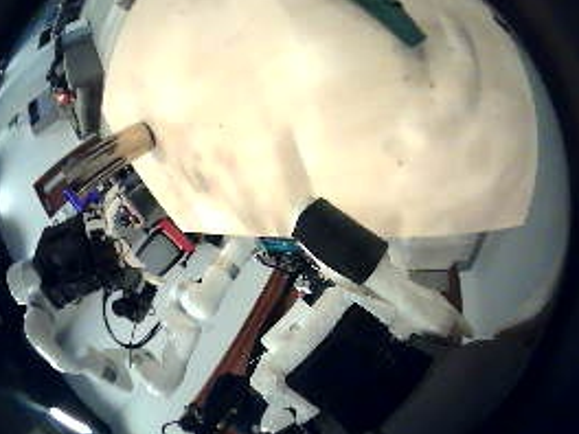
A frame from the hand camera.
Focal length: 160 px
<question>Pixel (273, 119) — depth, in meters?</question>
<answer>It's roughly 0.24 meters from the lens.</answer>
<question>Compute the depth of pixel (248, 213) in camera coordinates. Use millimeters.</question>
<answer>That's 419 millimeters.</answer>
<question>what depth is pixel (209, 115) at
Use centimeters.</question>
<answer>26 centimeters or so.</answer>
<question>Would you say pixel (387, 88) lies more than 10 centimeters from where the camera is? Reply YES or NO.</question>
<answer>YES</answer>
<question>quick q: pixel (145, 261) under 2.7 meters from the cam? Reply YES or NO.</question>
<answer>YES</answer>
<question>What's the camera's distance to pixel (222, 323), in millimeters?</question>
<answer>Around 1687 millimeters.</answer>
